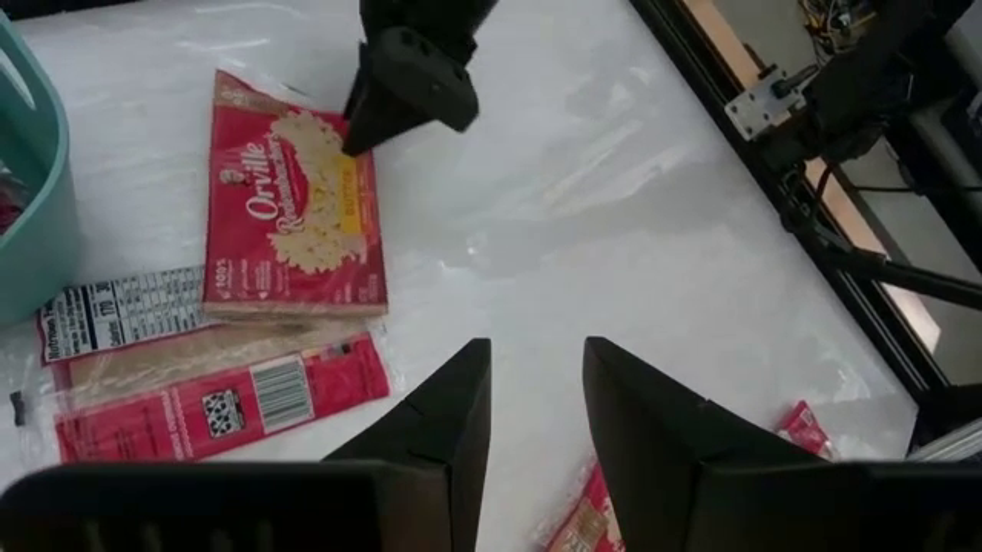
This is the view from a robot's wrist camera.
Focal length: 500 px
The in-plane displacement between the gripper axis and the basket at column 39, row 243 amounts to eighteen centimetres left and one centimetre up.
